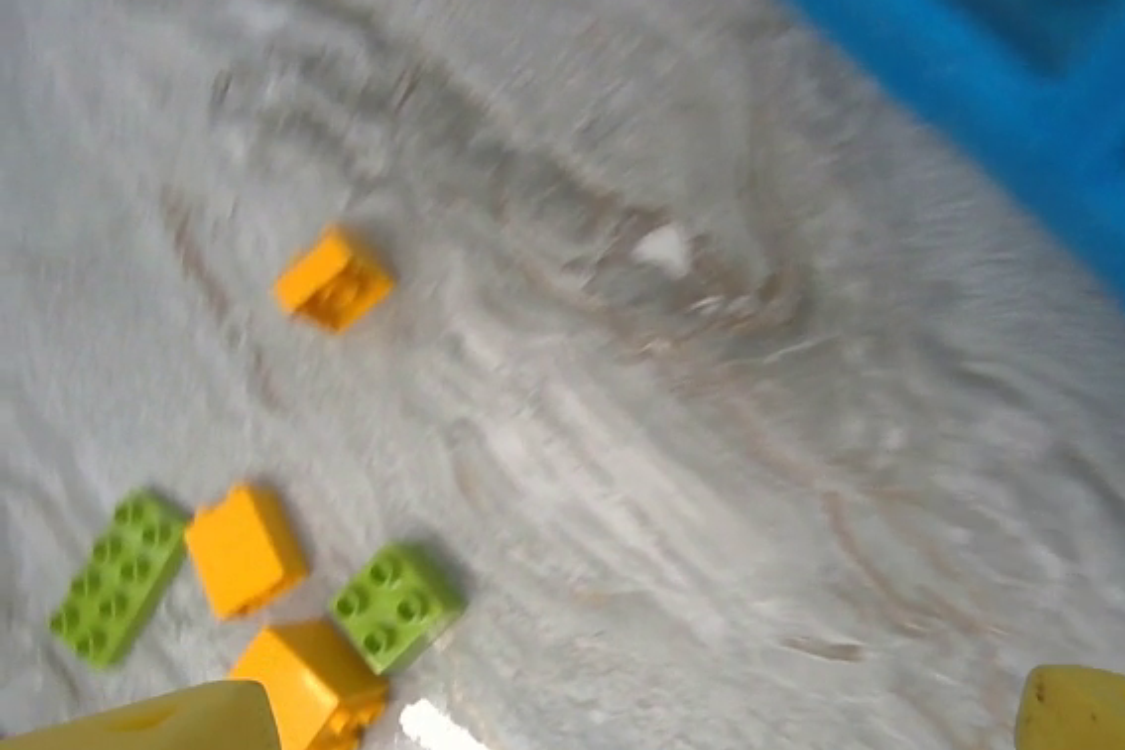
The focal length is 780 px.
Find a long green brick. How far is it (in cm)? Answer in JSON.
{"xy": [118, 572], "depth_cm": 29.6}
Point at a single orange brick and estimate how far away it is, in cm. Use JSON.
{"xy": [336, 276], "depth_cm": 28.4}
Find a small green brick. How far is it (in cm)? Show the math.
Location: (397, 608)
Opposite edges: (363, 567), (428, 642)
Size in pixels = √((428 − 363)² + (642 − 567)²) = 99 px
Actual size ≈ 3.4 cm
Distance = focal length × actual size ÷ size in pixels = 780 × 3.4 ÷ 99 = 26.8 cm
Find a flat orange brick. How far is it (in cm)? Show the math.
Location: (247, 548)
Opposite edges: (223, 500), (268, 601)
Size in pixels = √((268 − 223)² + (601 − 500)²) = 111 px
Actual size ≈ 4.2 cm
Distance = focal length × actual size ÷ size in pixels = 780 × 4.2 ÷ 111 = 29.5 cm
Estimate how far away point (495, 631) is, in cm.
27.2
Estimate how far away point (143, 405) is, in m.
0.321
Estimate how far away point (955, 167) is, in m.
0.266
